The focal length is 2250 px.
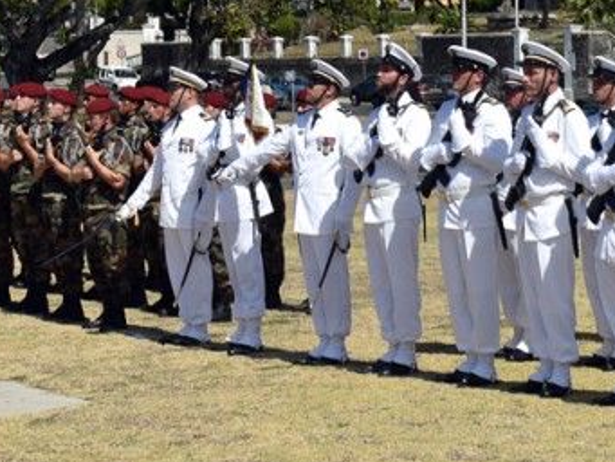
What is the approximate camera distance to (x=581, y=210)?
570 inches

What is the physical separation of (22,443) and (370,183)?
10.9 ft

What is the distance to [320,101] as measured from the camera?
14754mm

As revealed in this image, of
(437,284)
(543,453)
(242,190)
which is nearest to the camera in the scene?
(543,453)

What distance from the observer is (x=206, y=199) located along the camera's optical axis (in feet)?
51.5

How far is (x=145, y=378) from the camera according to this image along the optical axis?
46.9 ft

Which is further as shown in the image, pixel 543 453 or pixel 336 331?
pixel 336 331

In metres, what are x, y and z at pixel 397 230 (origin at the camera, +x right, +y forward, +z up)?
(0.56, 14.07, 0.01)

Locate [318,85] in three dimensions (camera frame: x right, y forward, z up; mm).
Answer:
(71, 14863, 957)

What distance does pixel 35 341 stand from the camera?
1648 cm

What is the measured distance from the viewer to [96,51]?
54527mm

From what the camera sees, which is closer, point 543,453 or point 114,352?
point 543,453

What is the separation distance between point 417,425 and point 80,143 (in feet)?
20.4

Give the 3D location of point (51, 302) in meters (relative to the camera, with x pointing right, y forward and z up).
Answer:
(-2.21, 19.38, -0.62)

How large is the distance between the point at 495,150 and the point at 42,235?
5750mm

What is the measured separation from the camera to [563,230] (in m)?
13.0

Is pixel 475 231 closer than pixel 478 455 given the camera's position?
No

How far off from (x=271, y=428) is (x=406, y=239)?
245cm

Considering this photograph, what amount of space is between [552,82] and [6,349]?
16.7 feet

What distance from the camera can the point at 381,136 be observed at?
13.9m

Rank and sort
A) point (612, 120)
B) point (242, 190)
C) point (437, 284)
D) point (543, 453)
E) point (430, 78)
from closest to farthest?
point (543, 453)
point (612, 120)
point (242, 190)
point (437, 284)
point (430, 78)

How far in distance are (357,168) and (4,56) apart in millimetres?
30886

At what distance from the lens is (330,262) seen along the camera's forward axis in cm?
1459
